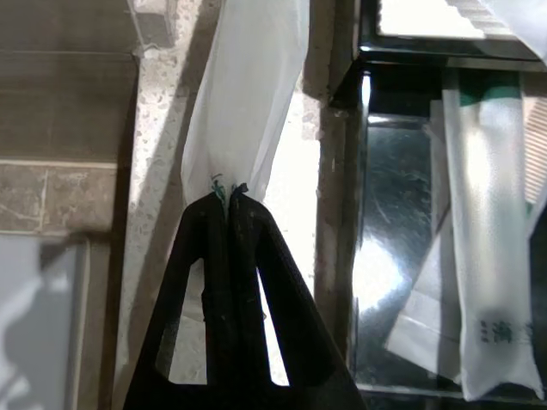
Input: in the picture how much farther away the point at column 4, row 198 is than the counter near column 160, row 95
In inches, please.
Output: 12.3 inches
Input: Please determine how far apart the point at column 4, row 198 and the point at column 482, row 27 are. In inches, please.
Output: 23.0 inches
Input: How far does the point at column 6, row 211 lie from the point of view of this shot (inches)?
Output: 26.1 inches
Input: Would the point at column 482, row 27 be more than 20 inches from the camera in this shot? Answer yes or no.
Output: no
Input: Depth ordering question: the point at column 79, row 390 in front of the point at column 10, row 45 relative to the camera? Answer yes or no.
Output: no
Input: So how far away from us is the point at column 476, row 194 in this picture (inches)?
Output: 10.9 inches
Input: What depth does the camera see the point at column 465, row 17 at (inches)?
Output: 10.8 inches
